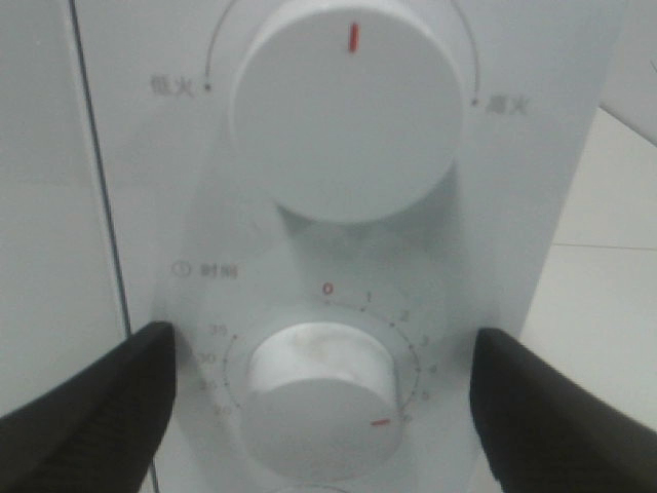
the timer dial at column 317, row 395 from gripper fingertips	0.011 m
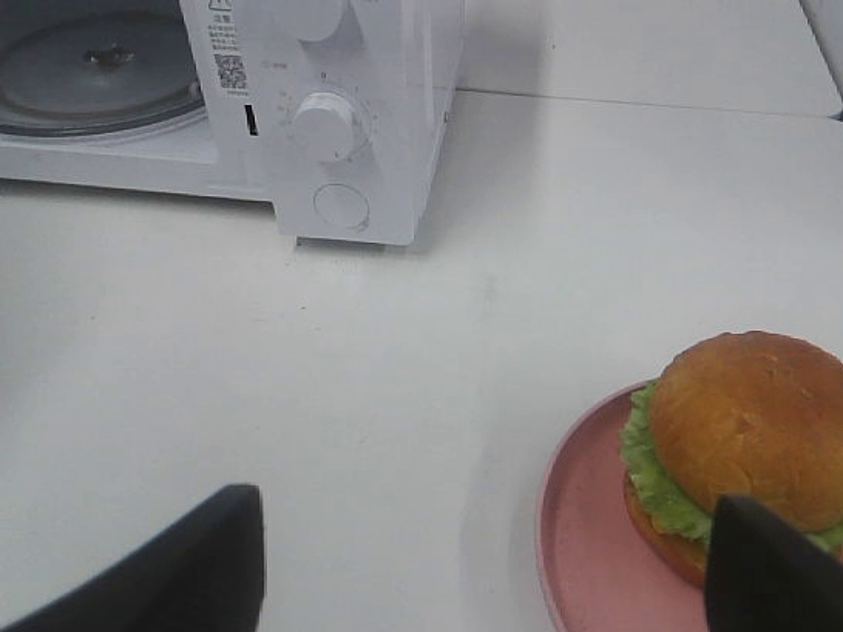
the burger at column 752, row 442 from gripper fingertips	0.216 m
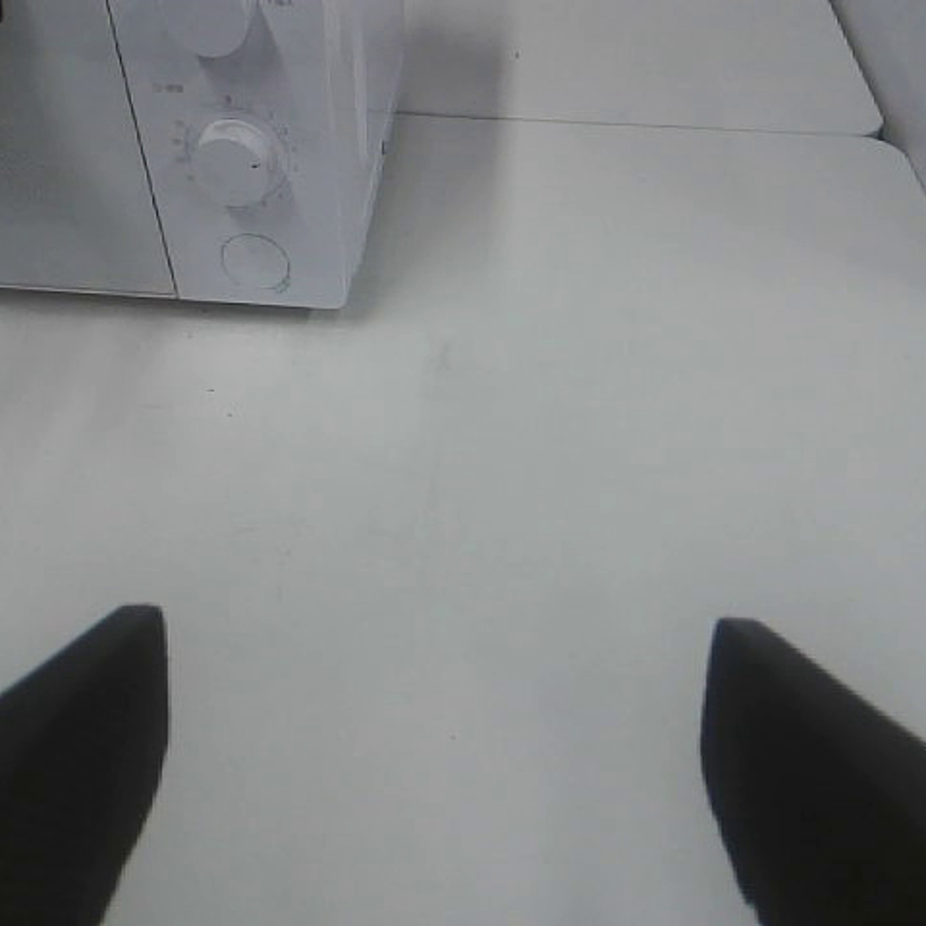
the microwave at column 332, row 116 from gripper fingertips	0.362 m
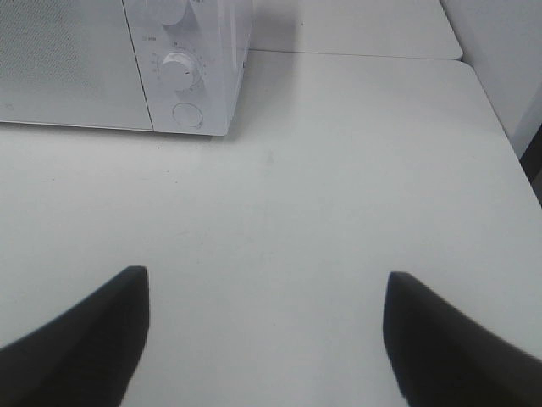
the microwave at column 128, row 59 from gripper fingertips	0.396 m
